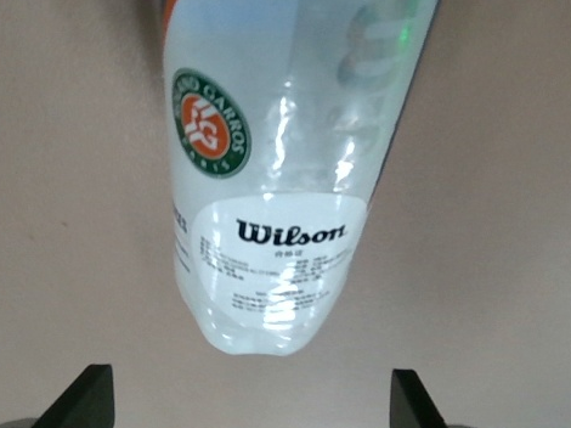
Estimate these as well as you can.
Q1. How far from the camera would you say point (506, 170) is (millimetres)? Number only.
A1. 229

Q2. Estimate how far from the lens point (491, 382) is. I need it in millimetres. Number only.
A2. 403

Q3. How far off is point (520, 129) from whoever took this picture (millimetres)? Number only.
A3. 211

